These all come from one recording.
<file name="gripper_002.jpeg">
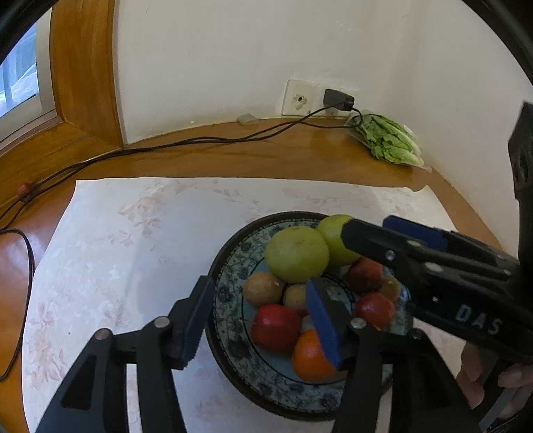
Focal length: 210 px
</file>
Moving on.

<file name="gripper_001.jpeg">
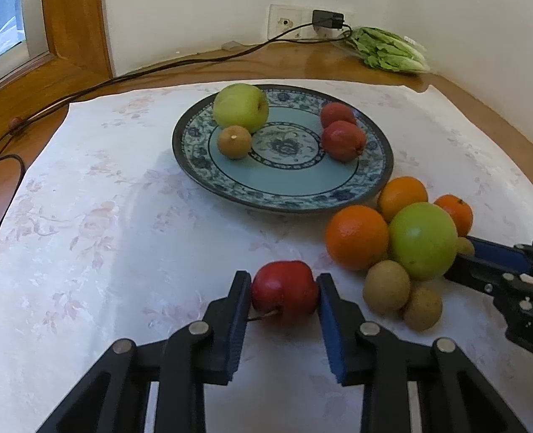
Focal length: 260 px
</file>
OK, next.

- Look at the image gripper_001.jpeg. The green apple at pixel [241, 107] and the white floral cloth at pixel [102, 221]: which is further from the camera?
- The green apple.
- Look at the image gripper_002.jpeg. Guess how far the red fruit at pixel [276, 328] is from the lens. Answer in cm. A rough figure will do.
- 11 cm.
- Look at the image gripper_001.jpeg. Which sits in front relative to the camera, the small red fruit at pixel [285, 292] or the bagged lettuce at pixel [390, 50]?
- The small red fruit.
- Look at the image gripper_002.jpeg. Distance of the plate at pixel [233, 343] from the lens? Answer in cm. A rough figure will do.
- 12 cm.
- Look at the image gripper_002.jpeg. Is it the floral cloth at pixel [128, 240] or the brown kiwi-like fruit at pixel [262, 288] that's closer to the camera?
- The brown kiwi-like fruit.
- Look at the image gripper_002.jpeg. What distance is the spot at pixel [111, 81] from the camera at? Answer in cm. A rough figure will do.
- 19 cm.
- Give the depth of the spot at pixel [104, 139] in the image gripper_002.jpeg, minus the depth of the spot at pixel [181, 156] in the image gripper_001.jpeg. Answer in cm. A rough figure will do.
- 8 cm.
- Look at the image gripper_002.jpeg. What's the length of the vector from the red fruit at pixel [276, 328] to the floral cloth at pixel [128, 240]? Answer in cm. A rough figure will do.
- 15 cm.
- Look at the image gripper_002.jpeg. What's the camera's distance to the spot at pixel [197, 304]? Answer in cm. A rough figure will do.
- 9 cm.
